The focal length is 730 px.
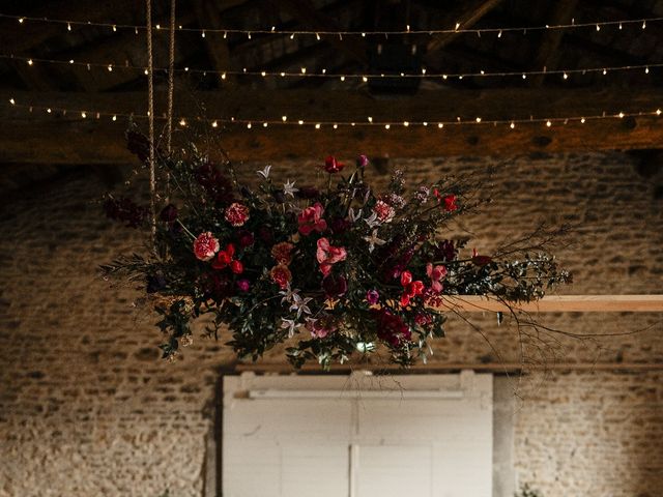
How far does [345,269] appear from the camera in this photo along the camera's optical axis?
2.27m

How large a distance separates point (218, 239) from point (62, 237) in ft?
15.3

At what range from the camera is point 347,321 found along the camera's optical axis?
2289mm

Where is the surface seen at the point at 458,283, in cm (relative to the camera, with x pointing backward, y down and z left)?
(-261, 12, -45)

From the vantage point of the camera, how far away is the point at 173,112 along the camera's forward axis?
460 centimetres

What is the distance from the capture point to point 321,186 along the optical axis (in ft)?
20.5

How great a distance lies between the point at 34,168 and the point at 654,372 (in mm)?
5459

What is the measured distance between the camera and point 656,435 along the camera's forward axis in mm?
5953

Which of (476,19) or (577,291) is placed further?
(577,291)

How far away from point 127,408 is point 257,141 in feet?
9.86

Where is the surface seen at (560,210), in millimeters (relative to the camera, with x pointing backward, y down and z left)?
(-6262, -323, -1963)

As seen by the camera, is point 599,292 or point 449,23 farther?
point 599,292

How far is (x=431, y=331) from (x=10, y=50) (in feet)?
10.7

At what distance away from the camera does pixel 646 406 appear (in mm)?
5984

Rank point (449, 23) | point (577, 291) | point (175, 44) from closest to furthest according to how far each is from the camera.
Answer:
1. point (449, 23)
2. point (175, 44)
3. point (577, 291)

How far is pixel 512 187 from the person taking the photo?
20.7 ft

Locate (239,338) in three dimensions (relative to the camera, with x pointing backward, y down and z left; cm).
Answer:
(-235, 29, 29)

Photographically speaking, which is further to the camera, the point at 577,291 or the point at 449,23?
the point at 577,291

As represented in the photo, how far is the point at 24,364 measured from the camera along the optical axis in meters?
6.41

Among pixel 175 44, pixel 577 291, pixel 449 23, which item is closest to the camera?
pixel 449 23

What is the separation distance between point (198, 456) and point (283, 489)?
2.59 ft

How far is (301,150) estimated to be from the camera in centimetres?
461

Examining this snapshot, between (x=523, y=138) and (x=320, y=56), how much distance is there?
2.36 meters
